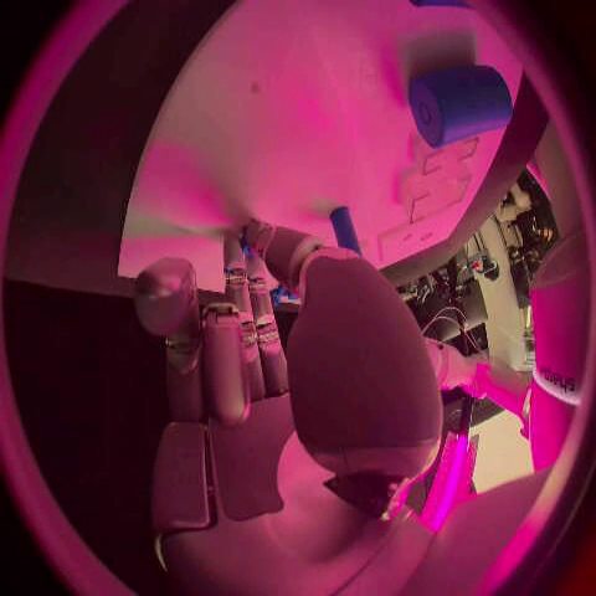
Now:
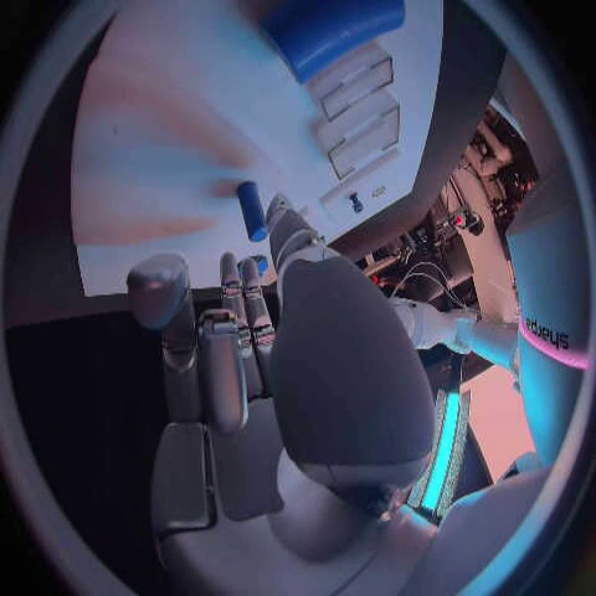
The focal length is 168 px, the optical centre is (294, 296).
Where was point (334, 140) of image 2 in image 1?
[421, 192]
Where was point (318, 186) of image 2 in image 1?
[384, 224]
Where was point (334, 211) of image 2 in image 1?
[386, 248]
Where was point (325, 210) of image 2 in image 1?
[379, 245]
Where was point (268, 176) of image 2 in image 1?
[354, 206]
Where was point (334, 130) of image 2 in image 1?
[422, 183]
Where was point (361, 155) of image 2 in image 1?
[432, 207]
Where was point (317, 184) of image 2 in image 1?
[384, 221]
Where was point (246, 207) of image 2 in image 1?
[343, 233]
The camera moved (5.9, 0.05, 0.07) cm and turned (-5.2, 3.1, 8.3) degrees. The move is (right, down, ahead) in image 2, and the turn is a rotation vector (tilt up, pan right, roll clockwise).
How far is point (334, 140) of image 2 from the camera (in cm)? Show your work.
Same point in image 1: (421, 192)
Lens distortion: too large to triangulate
Depth ≈ 10.5 cm
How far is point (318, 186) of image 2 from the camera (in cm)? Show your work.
Same point in image 1: (384, 224)
Lens distortion: too large to triangulate
Depth ≈ 17.4 cm
